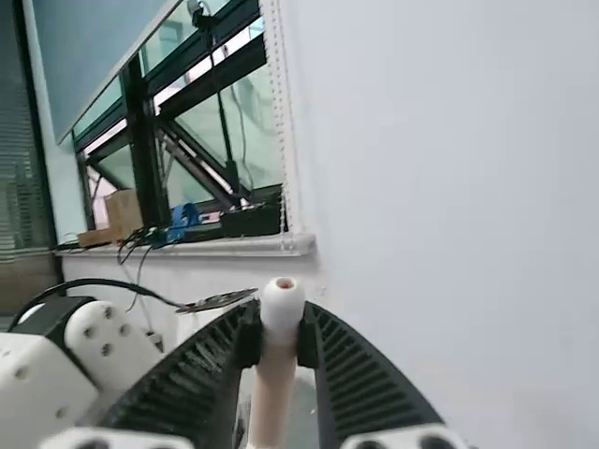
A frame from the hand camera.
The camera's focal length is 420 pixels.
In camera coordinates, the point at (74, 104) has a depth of 1.672 m.
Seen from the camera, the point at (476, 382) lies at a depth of 0.513 m.
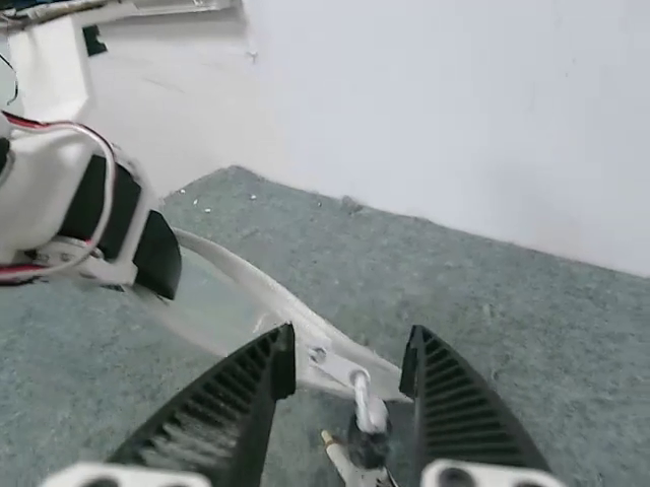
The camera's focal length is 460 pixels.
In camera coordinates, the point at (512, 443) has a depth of 0.083 m.
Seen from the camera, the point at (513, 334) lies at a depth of 0.384 m.
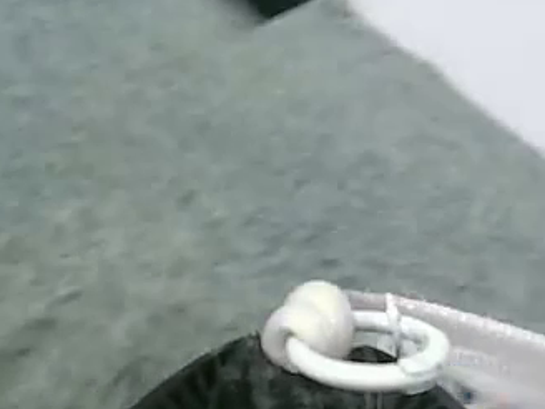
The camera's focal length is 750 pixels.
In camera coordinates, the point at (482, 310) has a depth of 0.384 m.
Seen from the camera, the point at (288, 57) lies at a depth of 0.516 m.
